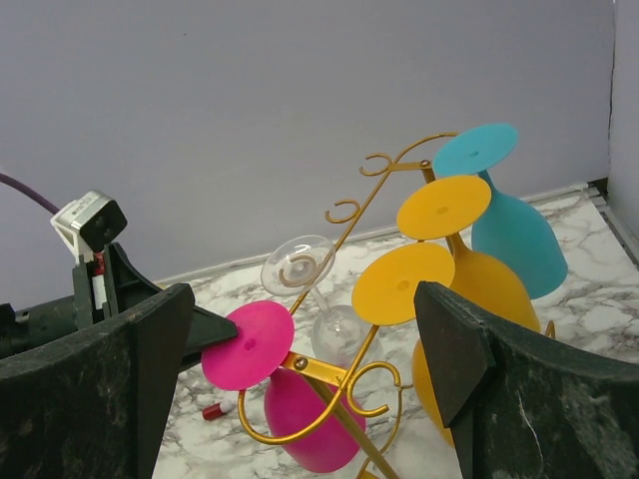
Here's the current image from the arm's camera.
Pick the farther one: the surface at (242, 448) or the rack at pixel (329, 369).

surface at (242, 448)

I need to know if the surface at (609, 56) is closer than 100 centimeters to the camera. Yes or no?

yes

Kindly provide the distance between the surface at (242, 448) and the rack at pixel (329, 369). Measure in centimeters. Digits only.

44.9

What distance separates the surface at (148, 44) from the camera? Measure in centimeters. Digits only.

66.6

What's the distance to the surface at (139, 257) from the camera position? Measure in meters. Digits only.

1.047

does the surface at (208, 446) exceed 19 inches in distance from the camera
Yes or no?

yes

